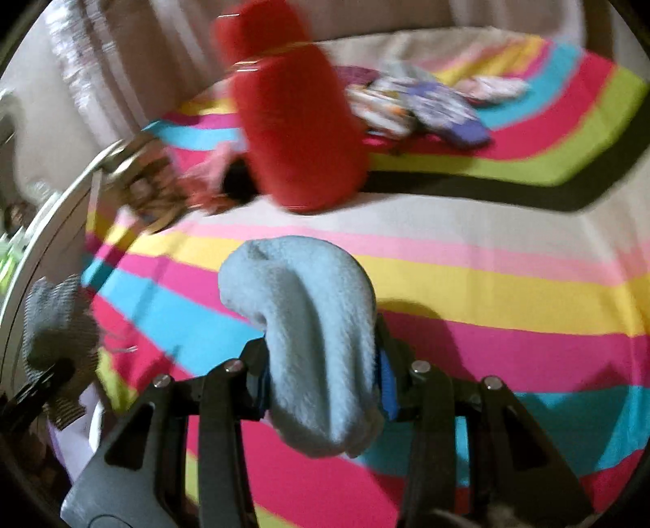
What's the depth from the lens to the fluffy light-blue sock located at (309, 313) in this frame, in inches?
3.9 inches
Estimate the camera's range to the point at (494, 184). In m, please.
0.201 metres
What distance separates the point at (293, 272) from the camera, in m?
0.108 metres
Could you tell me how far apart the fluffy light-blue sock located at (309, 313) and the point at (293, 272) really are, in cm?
2.0 centimetres
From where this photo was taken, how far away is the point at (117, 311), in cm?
25.2 centimetres
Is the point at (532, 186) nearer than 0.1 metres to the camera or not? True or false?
False
